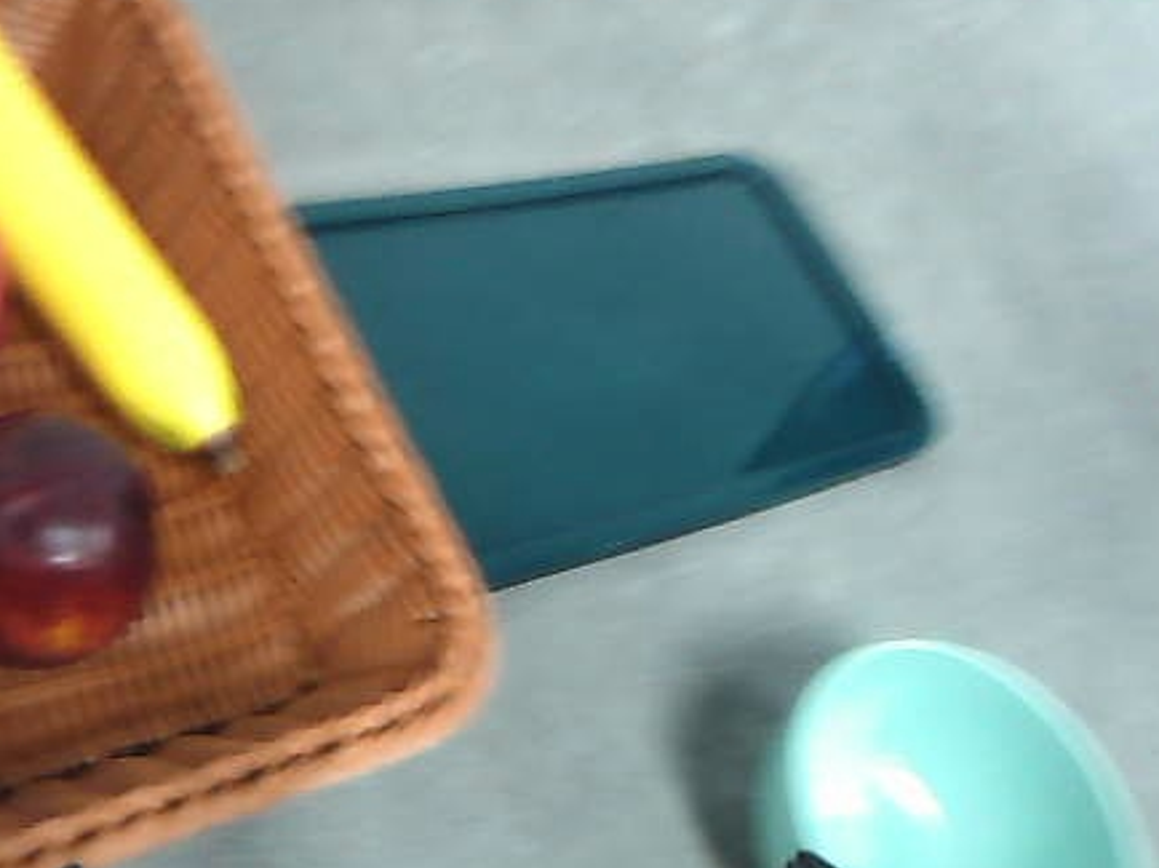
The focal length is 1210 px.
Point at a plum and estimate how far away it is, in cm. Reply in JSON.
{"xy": [44, 532], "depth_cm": 29.2}
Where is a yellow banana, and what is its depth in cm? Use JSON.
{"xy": [28, 185], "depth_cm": 35.0}
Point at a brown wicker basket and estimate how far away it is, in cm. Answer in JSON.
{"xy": [375, 685], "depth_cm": 32.9}
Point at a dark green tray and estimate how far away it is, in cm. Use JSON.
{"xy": [612, 361], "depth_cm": 47.2}
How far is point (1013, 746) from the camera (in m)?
0.407
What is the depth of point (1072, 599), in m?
0.504
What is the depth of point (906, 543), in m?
0.486
